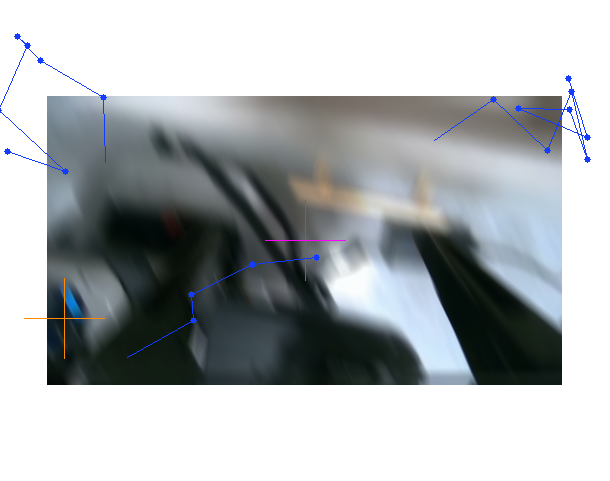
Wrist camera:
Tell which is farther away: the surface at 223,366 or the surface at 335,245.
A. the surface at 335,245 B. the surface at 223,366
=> A
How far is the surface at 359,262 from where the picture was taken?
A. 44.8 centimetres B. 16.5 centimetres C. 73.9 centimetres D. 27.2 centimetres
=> C
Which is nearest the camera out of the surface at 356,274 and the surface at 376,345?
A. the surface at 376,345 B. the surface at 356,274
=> A
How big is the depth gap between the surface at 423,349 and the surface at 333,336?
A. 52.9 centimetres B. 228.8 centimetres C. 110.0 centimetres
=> A
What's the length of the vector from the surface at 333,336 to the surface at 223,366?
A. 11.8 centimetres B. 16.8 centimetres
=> A
